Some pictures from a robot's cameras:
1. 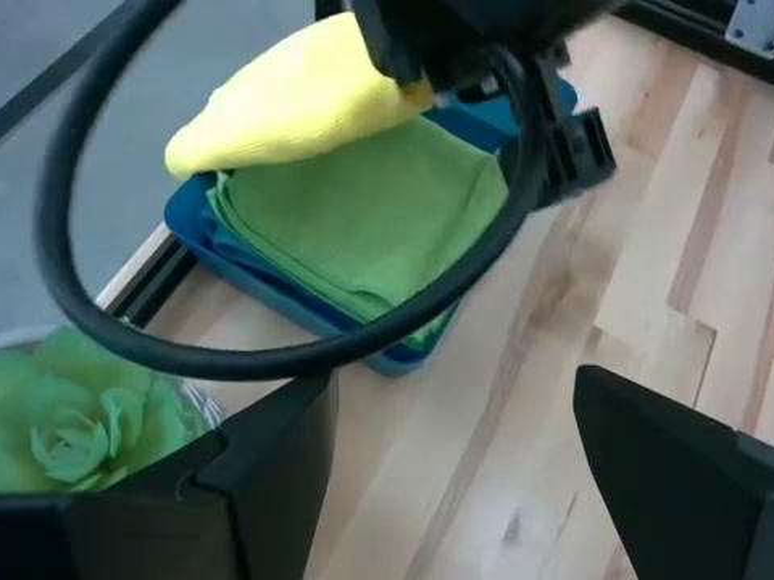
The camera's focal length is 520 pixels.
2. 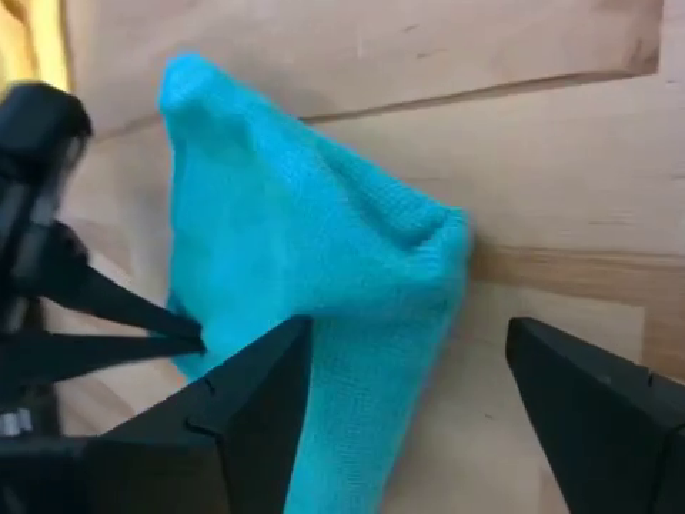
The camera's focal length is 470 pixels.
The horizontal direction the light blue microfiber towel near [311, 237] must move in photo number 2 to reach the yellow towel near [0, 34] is left.
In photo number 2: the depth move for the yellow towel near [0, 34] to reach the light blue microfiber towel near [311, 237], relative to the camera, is closer
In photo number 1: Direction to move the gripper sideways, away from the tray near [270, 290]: right.
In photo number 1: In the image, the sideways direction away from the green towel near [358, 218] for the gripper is right.
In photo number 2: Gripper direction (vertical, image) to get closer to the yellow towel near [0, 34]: up.
